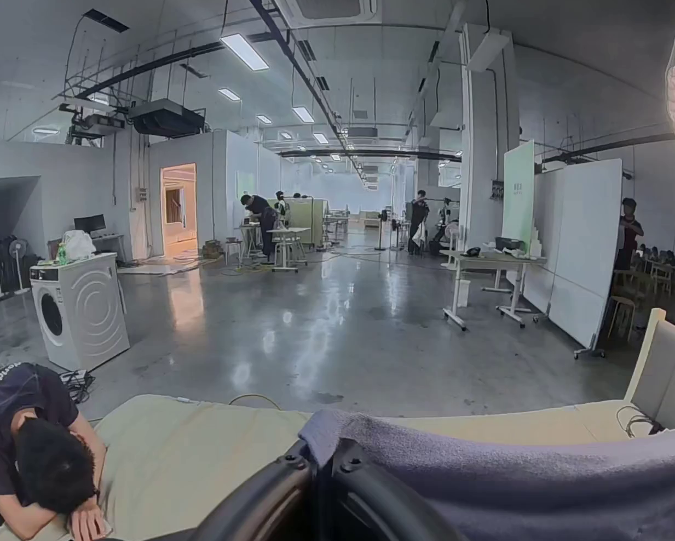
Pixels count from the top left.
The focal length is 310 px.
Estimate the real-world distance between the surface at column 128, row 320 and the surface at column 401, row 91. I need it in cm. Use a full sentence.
From the surface at column 128, row 320 to the surface at column 401, row 91 it is 725 cm.
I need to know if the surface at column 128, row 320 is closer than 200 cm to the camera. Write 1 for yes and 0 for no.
0
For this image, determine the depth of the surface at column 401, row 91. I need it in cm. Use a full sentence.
The depth of the surface at column 401, row 91 is 671 cm.
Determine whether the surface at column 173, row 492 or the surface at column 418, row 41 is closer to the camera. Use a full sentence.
Of the two, the surface at column 173, row 492 and the surface at column 418, row 41, the one nearest the camera is the surface at column 173, row 492.
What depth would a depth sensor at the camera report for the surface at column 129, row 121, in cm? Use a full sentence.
The surface at column 129, row 121 lies at roughly 549 cm from the camera.
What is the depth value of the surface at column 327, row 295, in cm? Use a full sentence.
From the viewpoint of this photo, the surface at column 327, row 295 is 415 cm away.
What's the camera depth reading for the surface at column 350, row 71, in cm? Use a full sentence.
The depth at the surface at column 350, row 71 is 629 cm.
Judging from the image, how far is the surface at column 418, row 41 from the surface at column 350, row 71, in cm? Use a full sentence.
From the surface at column 418, row 41 to the surface at column 350, row 71 it is 174 cm.
